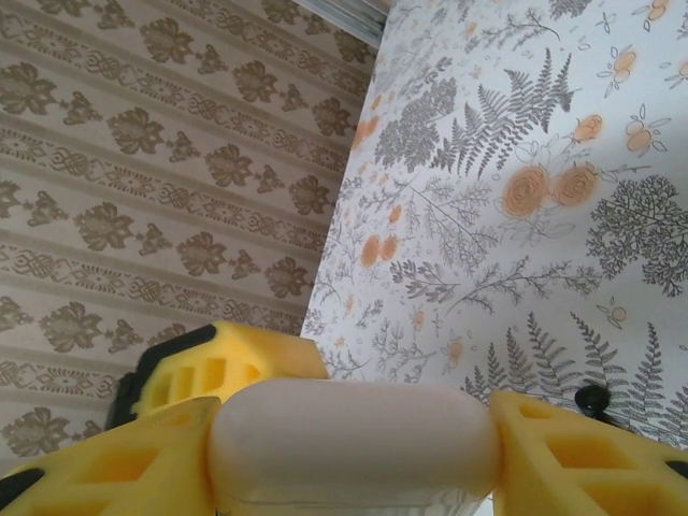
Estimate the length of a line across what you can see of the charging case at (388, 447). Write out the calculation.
True size ≈ 5.1 cm
Endpoints: (210, 447), (498, 447)
Apparent size = 498 − 210 = 288 px
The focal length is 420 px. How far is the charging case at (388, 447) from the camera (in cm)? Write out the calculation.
Distance from the camera = focal length × true size ÷ apparent size = 420 × 5.1 ÷ 288 = 7.4 cm
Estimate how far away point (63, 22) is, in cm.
55.0
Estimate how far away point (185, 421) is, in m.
0.080
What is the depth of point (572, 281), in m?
0.254
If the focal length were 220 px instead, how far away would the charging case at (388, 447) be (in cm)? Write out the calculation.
Distance from the camera = focal length × true size ÷ apparent size = 220 × 5.1 ÷ 288 = 3.9 cm
